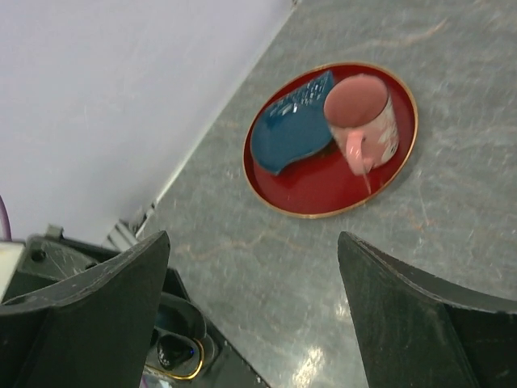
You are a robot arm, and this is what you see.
Input: Depth to the red plate, please. Round it. Don't use digits.
Output: fifty-two centimetres
Input: For a two-finger grasp, how wide is the red plate? Round it. Don't use digits.
Output: thirty centimetres
